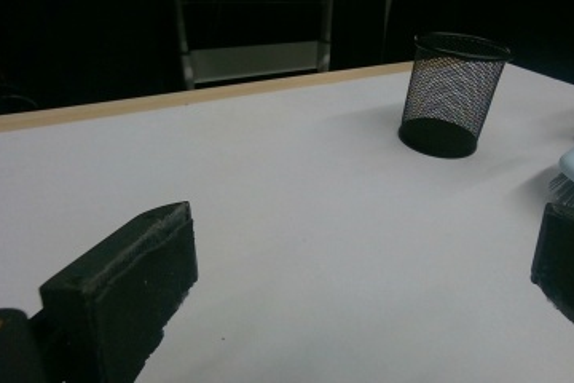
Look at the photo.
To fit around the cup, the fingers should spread 0.076 meters.
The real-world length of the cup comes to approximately 0.119 meters.
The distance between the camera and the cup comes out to 0.307 meters.
